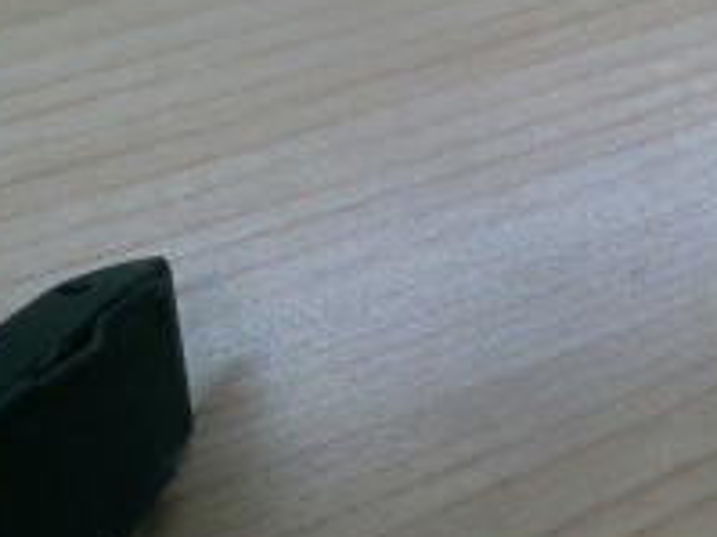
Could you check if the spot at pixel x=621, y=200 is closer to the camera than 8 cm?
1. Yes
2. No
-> 2.
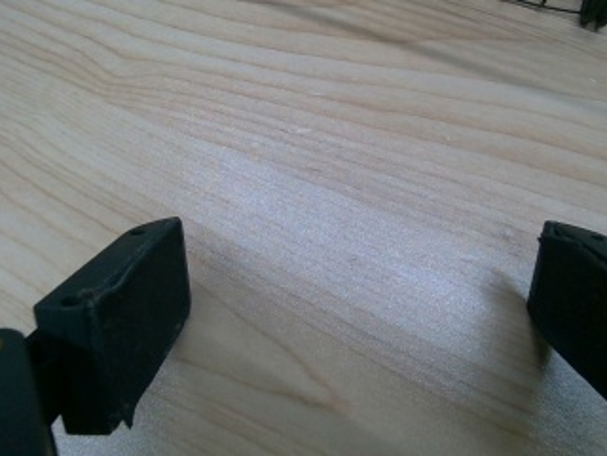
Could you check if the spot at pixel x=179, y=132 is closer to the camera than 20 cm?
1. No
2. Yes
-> 2.
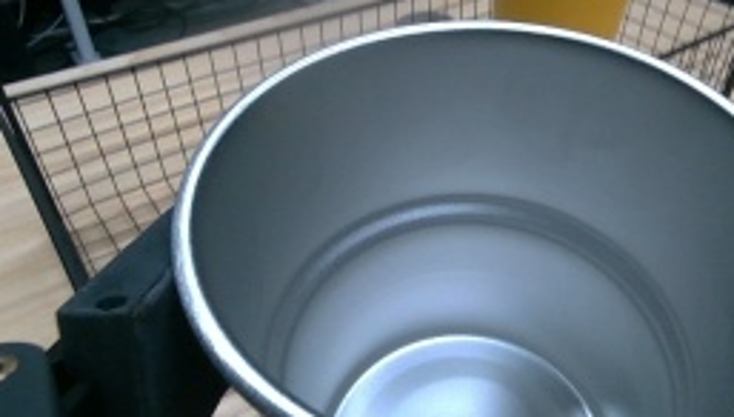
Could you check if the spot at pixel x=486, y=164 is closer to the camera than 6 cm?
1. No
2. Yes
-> 1.
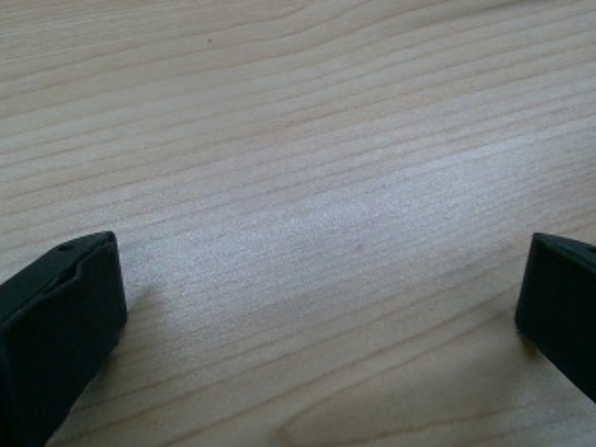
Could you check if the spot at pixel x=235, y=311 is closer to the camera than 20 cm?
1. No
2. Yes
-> 2.
